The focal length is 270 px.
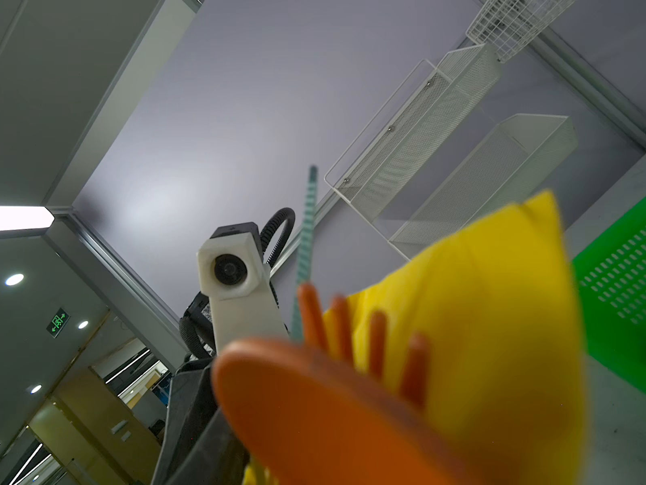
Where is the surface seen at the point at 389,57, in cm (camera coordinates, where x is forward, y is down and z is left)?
(60.9, -38.2, -14.5)

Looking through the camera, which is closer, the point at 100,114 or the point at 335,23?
the point at 335,23

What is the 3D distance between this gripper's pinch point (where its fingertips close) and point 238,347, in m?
0.040

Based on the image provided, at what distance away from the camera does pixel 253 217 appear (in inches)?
26.45

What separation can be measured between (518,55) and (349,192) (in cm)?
43.2

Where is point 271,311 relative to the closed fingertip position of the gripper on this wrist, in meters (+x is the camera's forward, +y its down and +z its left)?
(0.058, -0.012, 0.019)

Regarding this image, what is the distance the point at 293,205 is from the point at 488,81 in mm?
432

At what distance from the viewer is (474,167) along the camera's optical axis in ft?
1.984

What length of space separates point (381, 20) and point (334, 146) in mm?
269

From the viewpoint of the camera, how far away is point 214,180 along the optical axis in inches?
26.32

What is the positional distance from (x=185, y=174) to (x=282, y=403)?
72.9 centimetres

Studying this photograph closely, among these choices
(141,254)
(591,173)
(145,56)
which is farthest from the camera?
(145,56)

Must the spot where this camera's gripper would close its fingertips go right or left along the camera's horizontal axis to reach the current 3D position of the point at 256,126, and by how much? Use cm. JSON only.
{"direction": "left", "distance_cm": 15.3}

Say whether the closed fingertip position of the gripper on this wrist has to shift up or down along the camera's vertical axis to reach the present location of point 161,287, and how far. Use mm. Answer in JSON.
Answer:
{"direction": "down", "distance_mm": 67}

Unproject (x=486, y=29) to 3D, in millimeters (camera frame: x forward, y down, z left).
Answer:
(460, -324, -262)

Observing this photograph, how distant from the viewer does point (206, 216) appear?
0.681 meters

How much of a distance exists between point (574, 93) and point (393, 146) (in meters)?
0.368

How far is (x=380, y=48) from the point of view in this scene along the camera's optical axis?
0.608 m

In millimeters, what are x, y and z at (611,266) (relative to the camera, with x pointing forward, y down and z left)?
(363, 26, -343)

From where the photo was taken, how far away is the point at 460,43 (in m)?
0.595

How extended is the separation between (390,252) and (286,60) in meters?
0.487

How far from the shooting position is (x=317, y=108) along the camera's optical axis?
63.2 cm

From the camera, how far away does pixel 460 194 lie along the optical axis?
0.610m

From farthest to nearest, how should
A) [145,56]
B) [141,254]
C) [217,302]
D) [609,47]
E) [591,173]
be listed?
[145,56] → [141,254] → [591,173] → [609,47] → [217,302]

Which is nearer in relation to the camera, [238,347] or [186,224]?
[238,347]

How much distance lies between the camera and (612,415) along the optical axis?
33.2 centimetres

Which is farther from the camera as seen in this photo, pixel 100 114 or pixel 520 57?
pixel 100 114
